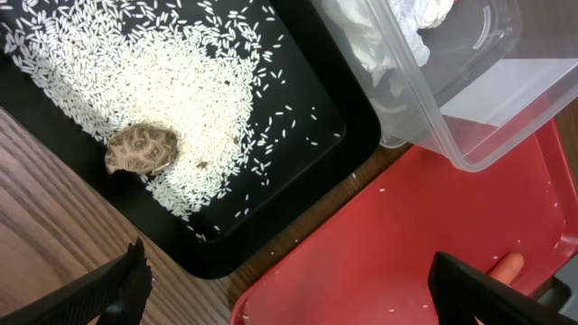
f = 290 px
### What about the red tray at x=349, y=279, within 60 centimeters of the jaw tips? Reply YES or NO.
YES

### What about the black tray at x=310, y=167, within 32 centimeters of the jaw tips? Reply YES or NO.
YES

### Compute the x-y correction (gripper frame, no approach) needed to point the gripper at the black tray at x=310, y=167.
1.9 centimeters to the right, 4.8 centimeters down

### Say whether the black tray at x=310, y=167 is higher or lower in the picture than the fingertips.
higher

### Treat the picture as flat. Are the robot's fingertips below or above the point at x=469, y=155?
below

